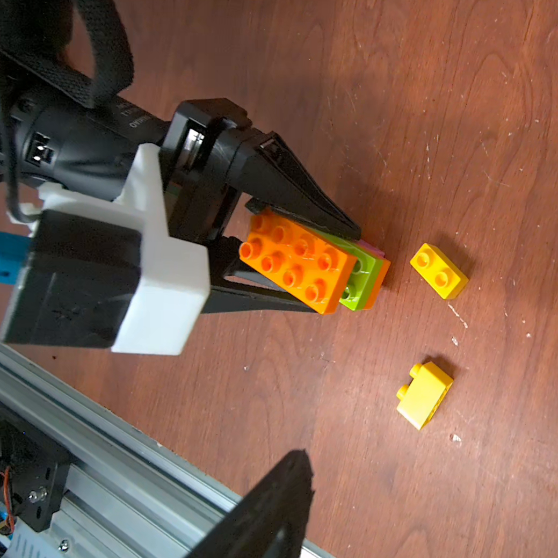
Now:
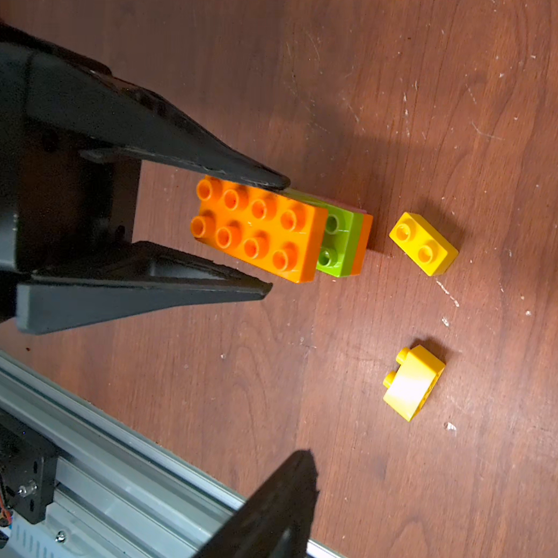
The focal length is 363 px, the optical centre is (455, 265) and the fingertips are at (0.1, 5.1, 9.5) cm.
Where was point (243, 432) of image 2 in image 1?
[259, 441]
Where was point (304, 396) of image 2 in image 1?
[320, 407]
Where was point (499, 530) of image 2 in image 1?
[498, 538]
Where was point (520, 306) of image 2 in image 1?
[522, 329]
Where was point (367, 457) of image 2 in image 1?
[377, 467]
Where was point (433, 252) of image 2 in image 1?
[448, 278]
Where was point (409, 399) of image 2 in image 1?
[419, 411]
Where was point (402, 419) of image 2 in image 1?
[411, 430]
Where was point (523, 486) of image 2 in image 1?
[520, 496]
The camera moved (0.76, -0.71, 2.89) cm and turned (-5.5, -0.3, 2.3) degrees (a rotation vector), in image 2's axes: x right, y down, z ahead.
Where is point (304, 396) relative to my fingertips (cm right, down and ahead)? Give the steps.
Match in image 1: (320, 407)
Lens distortion: small
Without the rotation = (320, 407) rotated by (5.5, 0.3, -2.3) degrees = (331, 373)
Shift in x = 331 − 304 = 27 px
Pixels from centre = 331 − 455 = -124 px
Depth = (focal length × move right − pixels from centre × move ahead) ÷ shift = (363 × 0.76 − (-124) × 2.89) ÷ 27 = (275.88 − (-358.36)) ÷ 27 = 634.24 ÷ 27 = 23.5 cm
Right of the camera ≈ -9.7 cm
Down from the camera ≈ 7.9 cm
From the fingertips = (right, down, depth) − fingertips = (-9.7, 7.9, 23.5) − (0.1, 5.1, 9.5) = (-9.8, 2.8, 14.0) cm
Between the fingers? no
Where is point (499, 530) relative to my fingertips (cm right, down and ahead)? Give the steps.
Match in image 1: (498, 538)
Lens distortion: small
Without the rotation = (498, 538) rotated by (5.5, 0.3, -2.3) degrees = (507, 485)
Shift in y = 485 − 530 = -45 px
Pixels from centre = 485 − 265 = 220 px
Depth = (focal length × move down − pixels from centre × move ahead) ÷ shift = (363 × (-0.71) − 220 × 2.89) ÷ (-45) = (-257.73 − 635.8) ÷ (-45) = -893.53 ÷ (-45) = 19.9 cm
Right of the camera ≈ 2.5 cm
Down from the camera ≈ 13.6 cm
From the fingertips = (right, down, depth) − fingertips = (2.5, 13.6, 19.9) − (0.1, 5.1, 9.5) = (2.4, 8.5, 10.4) cm
Between the fingers? no
